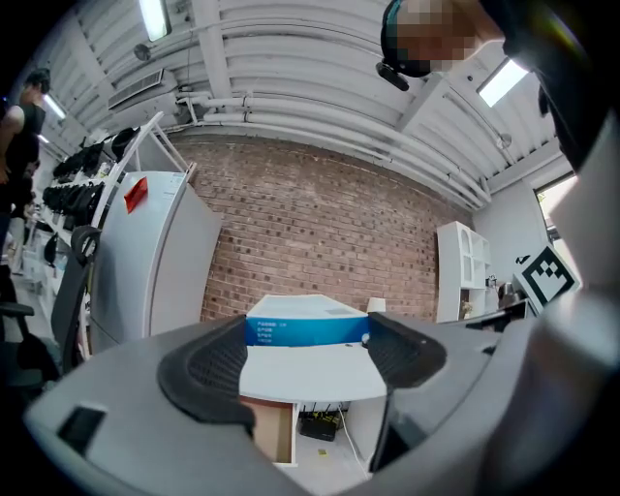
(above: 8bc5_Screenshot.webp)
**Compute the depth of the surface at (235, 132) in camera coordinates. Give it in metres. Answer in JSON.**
{"value_m": 1.30}

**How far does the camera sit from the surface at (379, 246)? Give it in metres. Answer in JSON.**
{"value_m": 1.28}

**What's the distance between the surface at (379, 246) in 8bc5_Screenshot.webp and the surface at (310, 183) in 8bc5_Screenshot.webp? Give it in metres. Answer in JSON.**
{"value_m": 0.87}

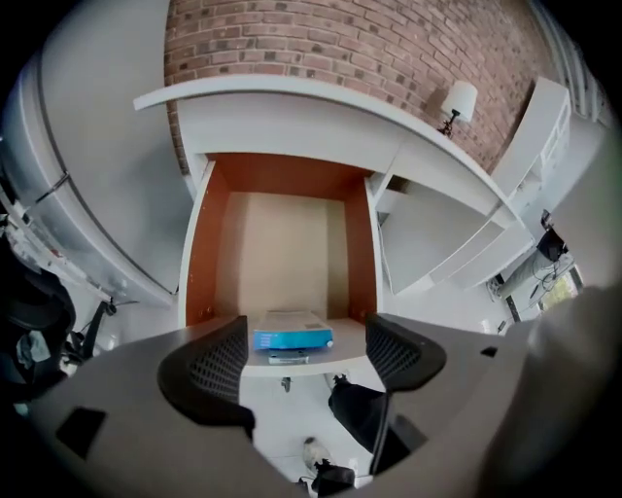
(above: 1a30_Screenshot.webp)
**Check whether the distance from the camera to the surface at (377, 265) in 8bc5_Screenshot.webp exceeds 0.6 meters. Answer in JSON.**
{"value": true}

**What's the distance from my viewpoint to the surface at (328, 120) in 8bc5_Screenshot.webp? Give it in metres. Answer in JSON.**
{"value_m": 1.25}

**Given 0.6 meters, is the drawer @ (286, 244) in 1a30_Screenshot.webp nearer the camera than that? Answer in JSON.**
{"value": true}

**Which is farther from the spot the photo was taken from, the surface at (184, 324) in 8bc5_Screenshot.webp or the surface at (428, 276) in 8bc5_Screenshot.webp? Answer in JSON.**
{"value": "surface at (428, 276) in 8bc5_Screenshot.webp"}

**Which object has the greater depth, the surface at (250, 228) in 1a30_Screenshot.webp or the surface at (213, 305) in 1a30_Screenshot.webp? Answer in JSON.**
{"value": "surface at (250, 228) in 1a30_Screenshot.webp"}

